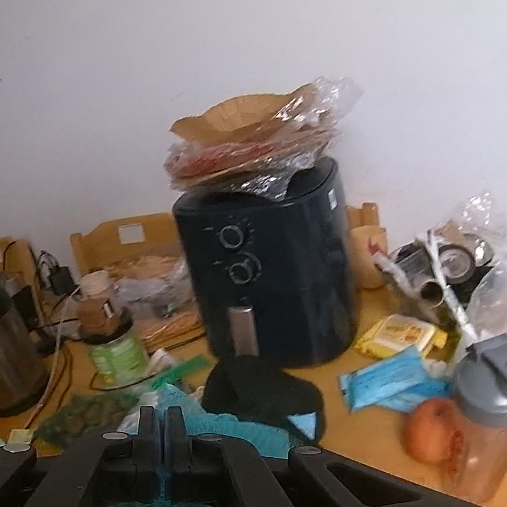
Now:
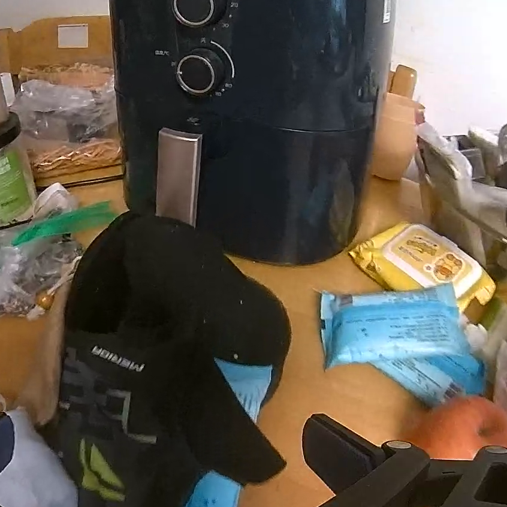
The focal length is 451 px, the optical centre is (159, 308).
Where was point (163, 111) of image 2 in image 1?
[224, 296]
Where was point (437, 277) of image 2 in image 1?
[406, 342]
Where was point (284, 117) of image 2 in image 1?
[292, 283]
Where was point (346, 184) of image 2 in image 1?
[338, 305]
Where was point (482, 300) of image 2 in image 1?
[440, 346]
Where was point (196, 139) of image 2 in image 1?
[249, 309]
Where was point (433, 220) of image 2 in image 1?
[401, 308]
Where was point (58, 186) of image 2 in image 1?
[162, 350]
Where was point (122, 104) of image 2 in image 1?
[198, 297]
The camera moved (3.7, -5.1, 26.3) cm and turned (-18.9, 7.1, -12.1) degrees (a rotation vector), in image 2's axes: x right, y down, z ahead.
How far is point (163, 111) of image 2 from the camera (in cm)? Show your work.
Match in image 1: (224, 296)
Lens distortion: too large to triangulate
Depth by eye ≈ 33.2 cm
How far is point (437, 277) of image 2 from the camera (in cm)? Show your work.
Match in image 1: (406, 342)
Lens distortion: too large to triangulate
Depth by eye ≈ 33.8 cm
